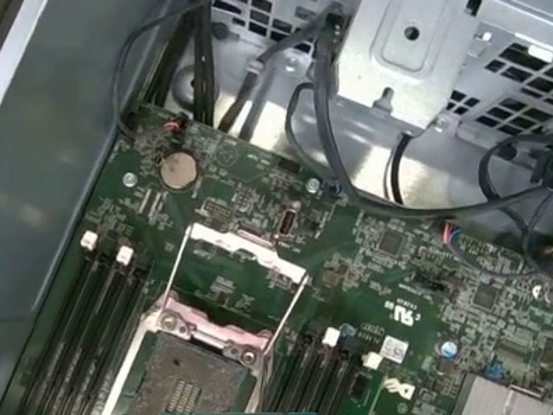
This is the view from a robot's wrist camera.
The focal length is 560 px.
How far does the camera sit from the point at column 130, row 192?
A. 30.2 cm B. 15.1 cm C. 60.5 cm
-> A. 30.2 cm
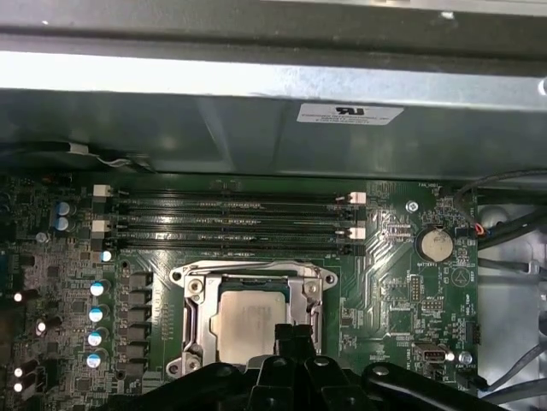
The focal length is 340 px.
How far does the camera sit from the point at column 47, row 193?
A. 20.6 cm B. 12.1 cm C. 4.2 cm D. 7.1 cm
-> A. 20.6 cm
